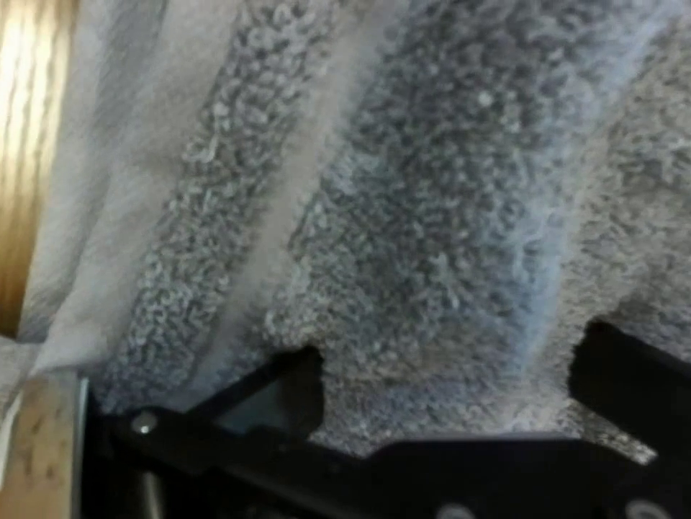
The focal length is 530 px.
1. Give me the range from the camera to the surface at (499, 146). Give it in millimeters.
113
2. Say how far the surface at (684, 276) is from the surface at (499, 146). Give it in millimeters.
65
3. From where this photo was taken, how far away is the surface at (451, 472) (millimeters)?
84
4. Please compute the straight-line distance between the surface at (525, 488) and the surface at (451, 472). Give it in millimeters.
12
